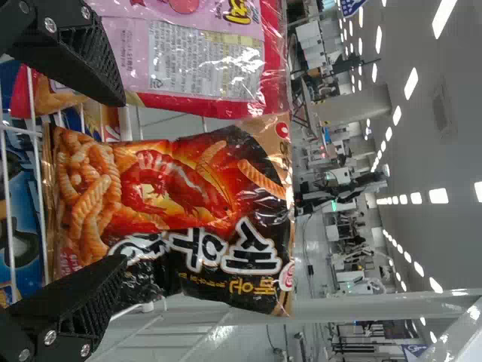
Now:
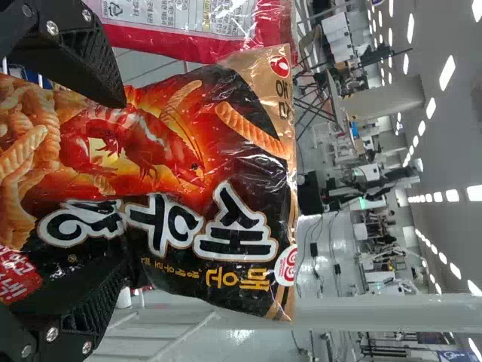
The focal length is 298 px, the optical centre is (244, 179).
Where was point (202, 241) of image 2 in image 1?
[227, 260]
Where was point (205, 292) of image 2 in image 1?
[228, 298]
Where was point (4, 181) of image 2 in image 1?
[85, 220]
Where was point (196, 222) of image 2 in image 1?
[222, 246]
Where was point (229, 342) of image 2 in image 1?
[207, 343]
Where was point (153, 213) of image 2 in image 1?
[191, 240]
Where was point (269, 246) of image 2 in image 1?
[275, 263]
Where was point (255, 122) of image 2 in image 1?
[266, 174]
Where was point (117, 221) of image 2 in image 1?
[160, 245]
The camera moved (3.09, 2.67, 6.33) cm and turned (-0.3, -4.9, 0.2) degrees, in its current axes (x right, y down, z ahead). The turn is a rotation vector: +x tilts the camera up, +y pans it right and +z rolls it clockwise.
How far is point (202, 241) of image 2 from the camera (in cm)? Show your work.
Same point in image 1: (227, 260)
Lens distortion: small
Corrected for the turn = (227, 260) rotated by (0.3, 4.9, -0.2) degrees = (253, 258)
Shift in x = 253 - 202 = 51 px
Pixels from centre = 253 - 244 = 9 px
Depth = (focal length * move right - pixels from centre * move ahead) / shift = (298 * 3.09 - 9 * 6.33) / 51 = (920.82 - 56.97) / 51 = 863.85 / 51 = 16.9 cm
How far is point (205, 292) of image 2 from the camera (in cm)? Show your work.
Same point in image 1: (228, 298)
Lens distortion: small
Corrected for the turn = (228, 298) rotated by (0.3, 4.9, -0.2) degrees = (254, 296)
Shift in x = 254 - 205 = 49 px
Pixels from centre = 254 - 244 = 10 px
Depth = (focal length * move right - pixels from centre * move ahead) / shift = (298 * 3.09 - 10 * 6.33) / 49 = (920.82 - 63.3) / 49 = 857.52 / 49 = 17.5 cm
